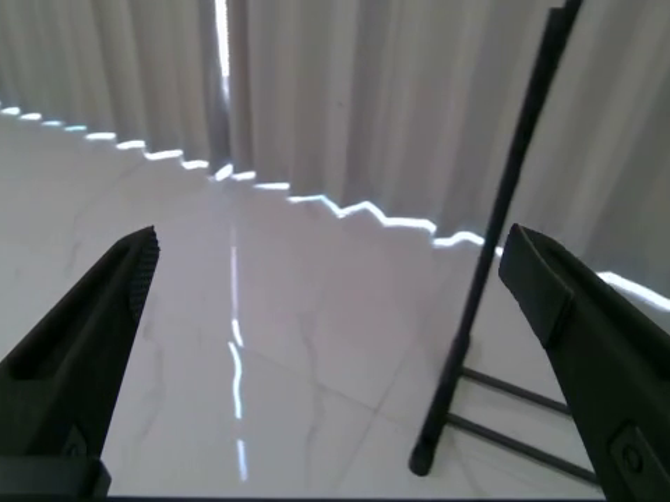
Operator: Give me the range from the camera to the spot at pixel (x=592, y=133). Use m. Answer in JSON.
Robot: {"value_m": 1.235}
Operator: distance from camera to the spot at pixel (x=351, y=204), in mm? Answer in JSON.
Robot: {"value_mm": 1611}
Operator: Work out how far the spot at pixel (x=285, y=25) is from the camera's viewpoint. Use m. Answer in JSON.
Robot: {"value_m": 1.385}
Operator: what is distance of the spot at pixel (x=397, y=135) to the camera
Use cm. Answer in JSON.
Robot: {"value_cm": 144.1}
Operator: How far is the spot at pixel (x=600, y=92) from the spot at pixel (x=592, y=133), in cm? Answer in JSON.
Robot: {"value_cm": 10.3}
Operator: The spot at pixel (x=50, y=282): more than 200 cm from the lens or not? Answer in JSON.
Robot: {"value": false}
